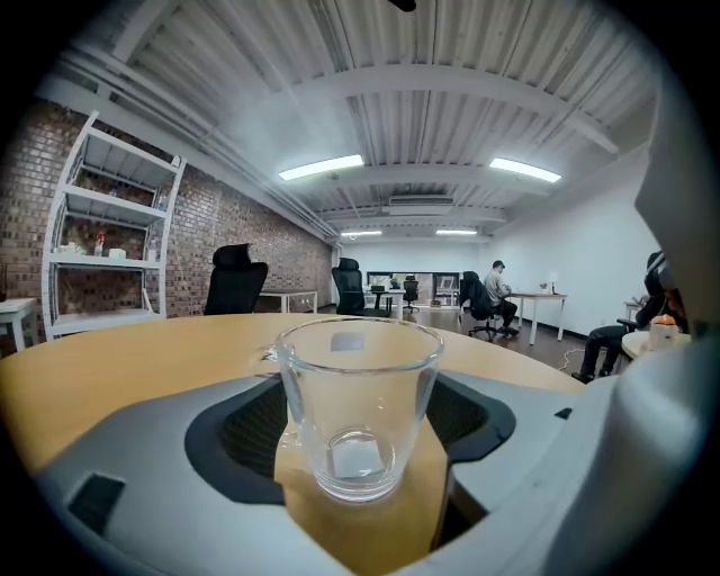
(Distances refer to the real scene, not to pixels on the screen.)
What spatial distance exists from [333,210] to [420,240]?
111.54 inches

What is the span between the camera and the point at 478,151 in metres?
1.852

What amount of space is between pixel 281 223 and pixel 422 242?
4.160 meters

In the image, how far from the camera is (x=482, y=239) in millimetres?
4668

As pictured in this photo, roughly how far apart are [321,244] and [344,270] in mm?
3741

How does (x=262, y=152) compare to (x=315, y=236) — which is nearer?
(x=262, y=152)

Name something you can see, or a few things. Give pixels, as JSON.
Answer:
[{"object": "glass", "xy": [358, 411]}]

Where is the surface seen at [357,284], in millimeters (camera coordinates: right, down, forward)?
(-26, -27, 2201)

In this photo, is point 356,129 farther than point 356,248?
No

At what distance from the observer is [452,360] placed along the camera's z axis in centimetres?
25.4

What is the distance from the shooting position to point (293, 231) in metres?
3.829

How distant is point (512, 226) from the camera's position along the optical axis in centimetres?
344.8

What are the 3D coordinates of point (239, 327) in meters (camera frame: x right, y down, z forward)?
(-0.339, 0.118, 0.416)

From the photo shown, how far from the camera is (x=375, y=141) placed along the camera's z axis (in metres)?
1.984

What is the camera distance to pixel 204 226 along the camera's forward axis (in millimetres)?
1690

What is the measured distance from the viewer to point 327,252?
6058mm

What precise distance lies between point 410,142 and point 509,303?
2.925 meters

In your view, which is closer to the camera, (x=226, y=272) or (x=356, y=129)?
(x=226, y=272)
